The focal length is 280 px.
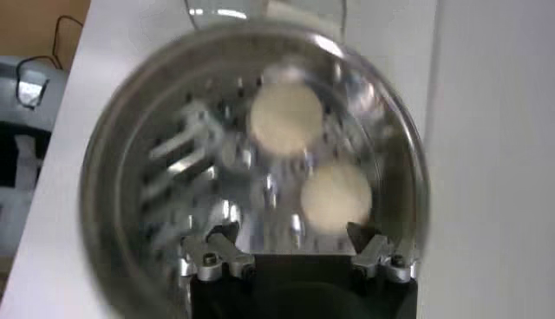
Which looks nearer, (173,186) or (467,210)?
(173,186)

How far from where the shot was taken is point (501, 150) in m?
0.558

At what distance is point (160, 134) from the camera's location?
28.0 centimetres

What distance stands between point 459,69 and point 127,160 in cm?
59.7

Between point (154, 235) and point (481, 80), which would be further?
point (481, 80)

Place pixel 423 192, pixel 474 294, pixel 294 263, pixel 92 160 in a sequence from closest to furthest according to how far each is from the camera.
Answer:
pixel 294 263, pixel 92 160, pixel 423 192, pixel 474 294

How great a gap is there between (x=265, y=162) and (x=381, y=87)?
0.450 ft

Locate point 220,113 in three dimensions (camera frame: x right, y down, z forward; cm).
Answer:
(-6.3, -4.9, 29.8)

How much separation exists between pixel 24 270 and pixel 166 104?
0.999 ft

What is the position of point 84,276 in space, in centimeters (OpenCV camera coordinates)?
(-26.4, 15.6, 37.8)

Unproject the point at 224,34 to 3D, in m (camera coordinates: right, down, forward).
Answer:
(-0.049, -0.109, 0.244)

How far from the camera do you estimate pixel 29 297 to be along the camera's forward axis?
0.361 meters

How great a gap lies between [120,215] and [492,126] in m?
0.651

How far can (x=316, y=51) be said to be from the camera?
0.276 meters

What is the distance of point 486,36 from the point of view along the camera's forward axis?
57.6 centimetres

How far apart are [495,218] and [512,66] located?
12.54 inches

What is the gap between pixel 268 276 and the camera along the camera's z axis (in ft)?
0.482

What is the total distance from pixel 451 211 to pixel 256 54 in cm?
45.5

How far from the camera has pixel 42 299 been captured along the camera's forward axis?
1.195 feet

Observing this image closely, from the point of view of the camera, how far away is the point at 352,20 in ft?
1.716

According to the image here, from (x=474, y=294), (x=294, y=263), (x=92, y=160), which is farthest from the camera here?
(x=474, y=294)

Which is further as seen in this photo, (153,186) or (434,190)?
(434,190)

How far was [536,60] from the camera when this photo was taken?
60.6cm
